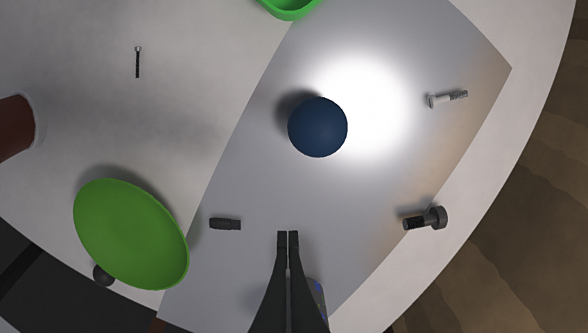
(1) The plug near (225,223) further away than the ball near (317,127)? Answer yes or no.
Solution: Yes.
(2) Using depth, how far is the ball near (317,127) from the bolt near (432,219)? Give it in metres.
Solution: 0.199 meters.
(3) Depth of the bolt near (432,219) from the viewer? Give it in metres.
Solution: 0.303 meters.
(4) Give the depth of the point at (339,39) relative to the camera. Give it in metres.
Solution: 0.245 meters.
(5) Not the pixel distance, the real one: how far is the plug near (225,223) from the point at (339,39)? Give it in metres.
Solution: 0.239 meters.
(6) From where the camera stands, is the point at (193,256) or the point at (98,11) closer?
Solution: The point at (98,11).
